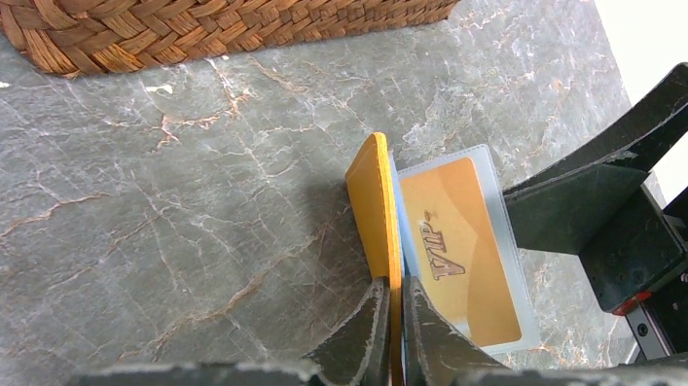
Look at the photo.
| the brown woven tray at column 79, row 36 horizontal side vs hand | Left |
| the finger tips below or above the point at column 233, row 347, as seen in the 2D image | Above |
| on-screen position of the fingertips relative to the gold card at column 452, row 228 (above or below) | Below |
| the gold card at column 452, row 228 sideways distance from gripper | 24 millimetres right |
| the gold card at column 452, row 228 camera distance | 184 millimetres |
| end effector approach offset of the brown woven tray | 45 millimetres |
